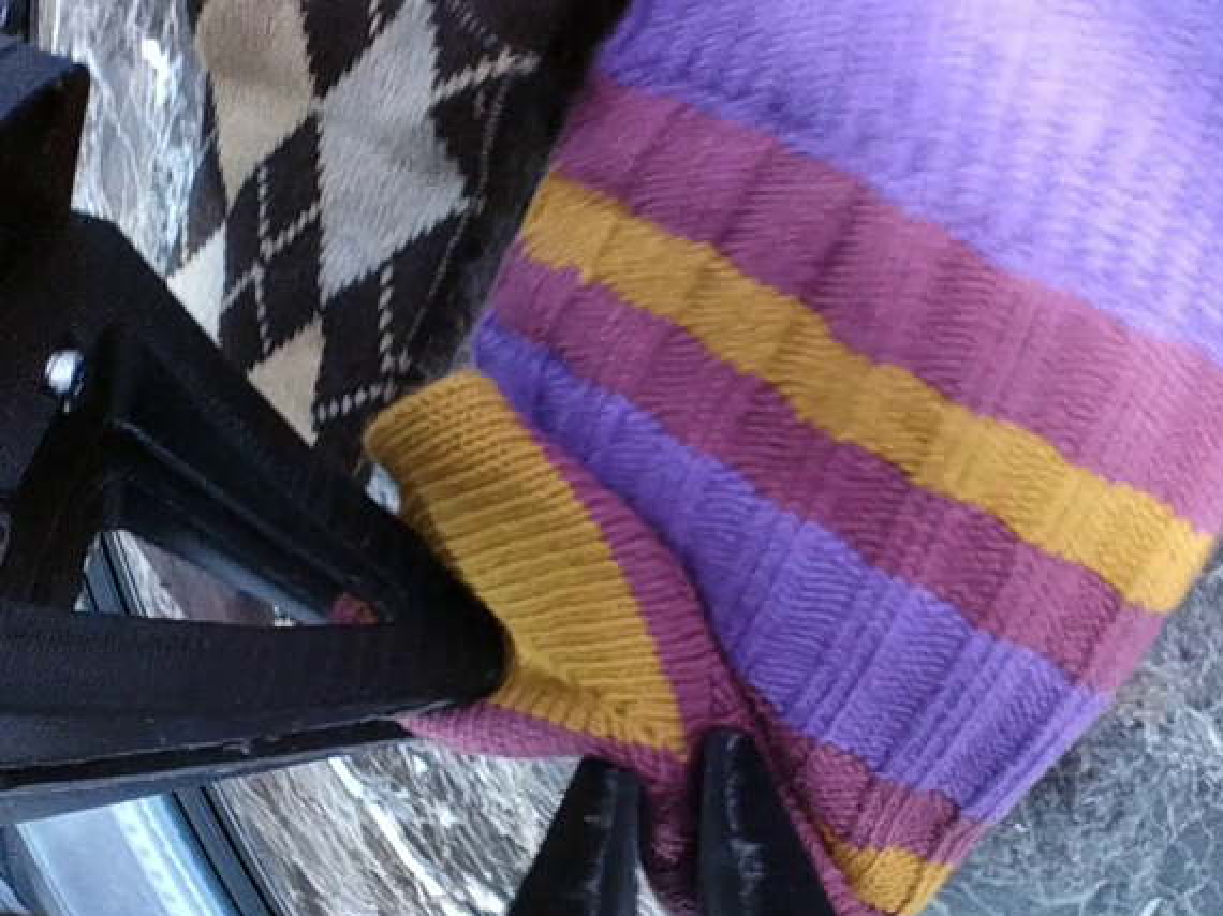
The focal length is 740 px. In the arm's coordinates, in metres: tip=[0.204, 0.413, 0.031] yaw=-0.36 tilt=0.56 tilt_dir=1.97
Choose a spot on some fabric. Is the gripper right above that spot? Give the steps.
Fabric: pixel (865, 417)
Spot straight below the gripper: (675, 778)
Error right in the image ≈ 0.019 m
Error up in the image ≈ 0.041 m
Image right, in the arm's axes = (cos(yaw), sin(yaw)) = (cos(-0.36), sin(-0.36)) = (0.936, -0.352)
Image up, in the arm's axes = (-sin(yaw), cos(yaw)) = (0.352, 0.936)
Move = error right × image right + error up × image up = 0.019 × (0.936, -0.352) + 0.041 × (0.352, 0.936) = (0.032, 0.032) m
New position = tip + move = (0.204, 0.413) + (0.032, 0.032) = (0.236, 0.445) m
Distance to move = √(0.032² + 0.032²) = 0.045 m
Lined up (within 0.02 m)? 0.045 ≥ 0.02, so no
